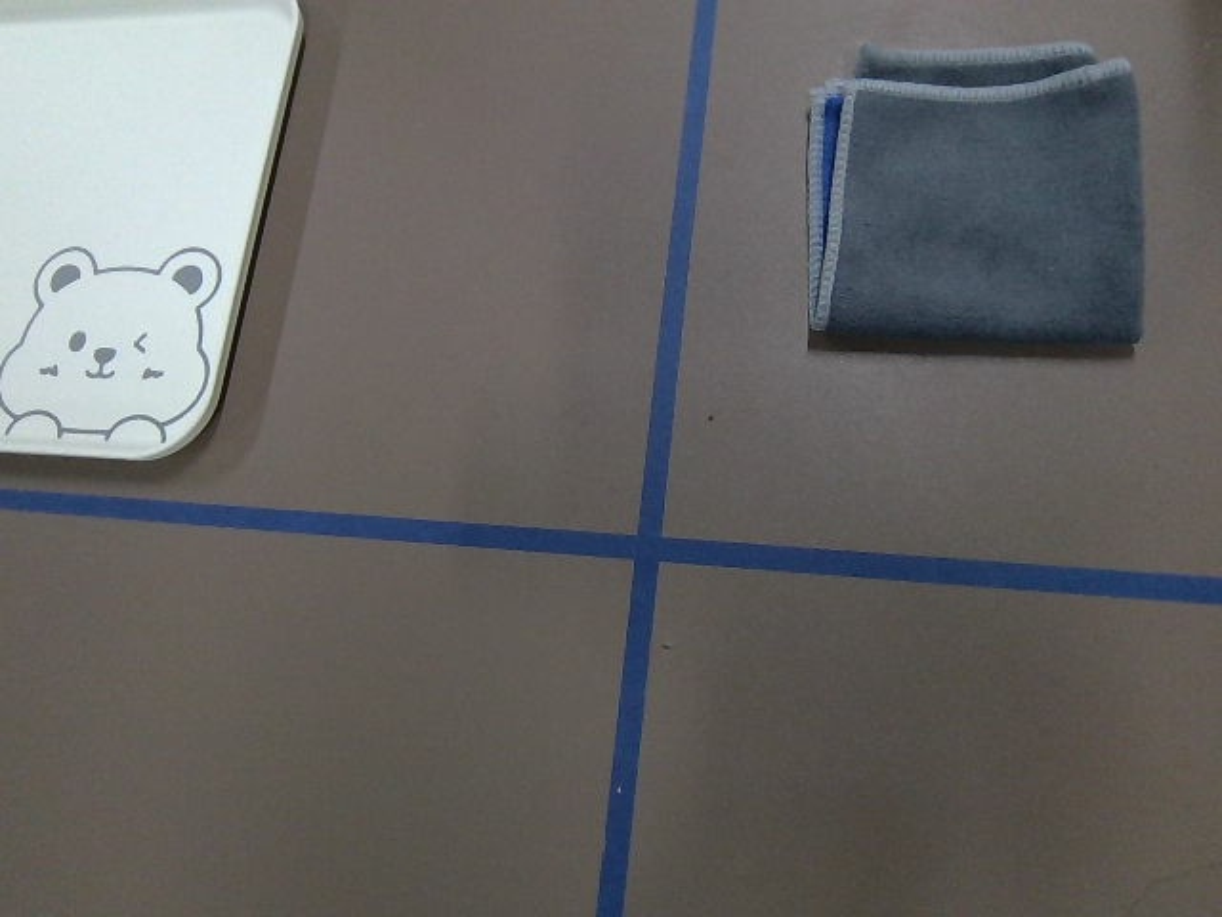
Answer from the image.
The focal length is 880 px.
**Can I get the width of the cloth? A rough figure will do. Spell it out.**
Thirteen centimetres

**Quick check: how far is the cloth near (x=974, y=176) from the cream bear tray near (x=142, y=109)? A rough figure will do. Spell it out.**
Forty-two centimetres

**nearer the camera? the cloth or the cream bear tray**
The cloth

